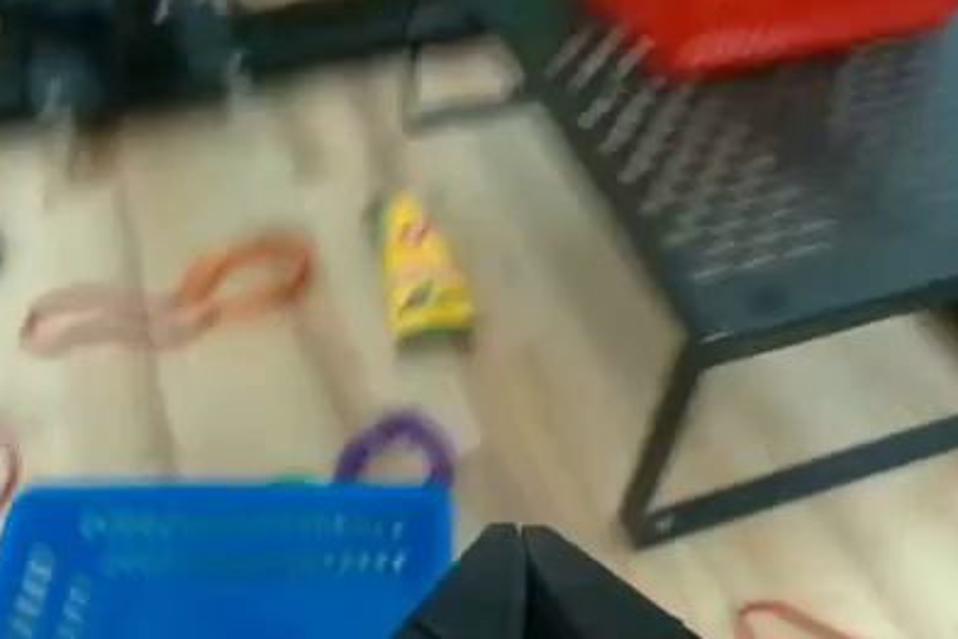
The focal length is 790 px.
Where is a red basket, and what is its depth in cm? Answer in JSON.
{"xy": [722, 23], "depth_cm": 27.0}
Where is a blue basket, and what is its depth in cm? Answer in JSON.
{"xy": [186, 598], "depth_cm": 31.2}
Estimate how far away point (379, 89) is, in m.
0.515
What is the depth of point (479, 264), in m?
0.423
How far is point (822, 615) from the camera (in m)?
0.313
